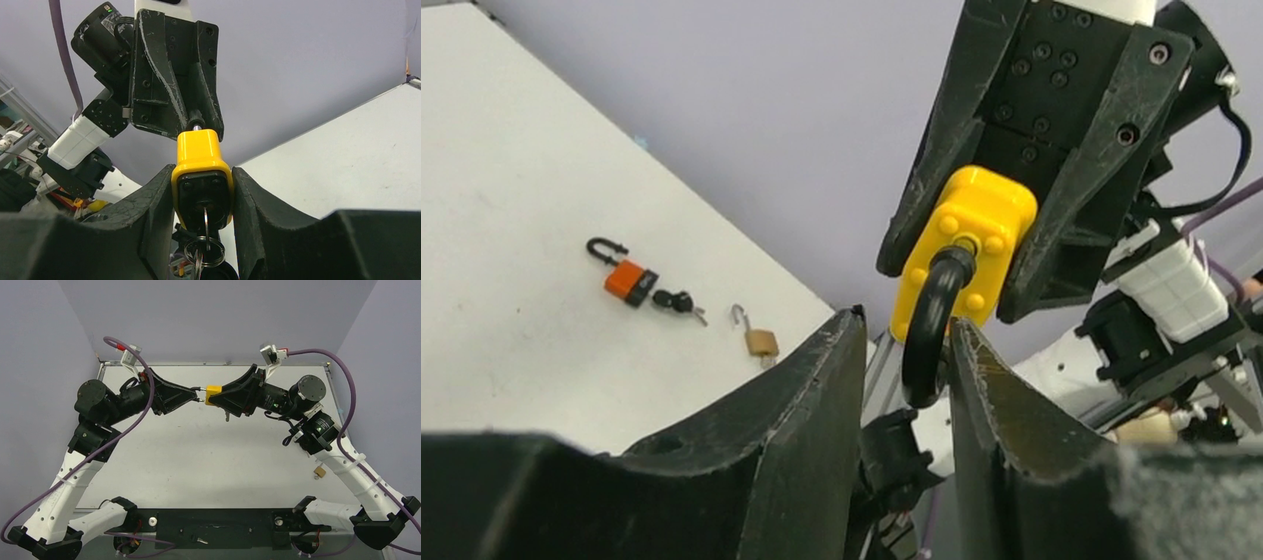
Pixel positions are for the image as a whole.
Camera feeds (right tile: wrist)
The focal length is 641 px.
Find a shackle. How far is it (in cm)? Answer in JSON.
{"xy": [936, 319], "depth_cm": 13.7}
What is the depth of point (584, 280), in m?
0.665
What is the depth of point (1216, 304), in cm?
48.9
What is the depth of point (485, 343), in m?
0.558
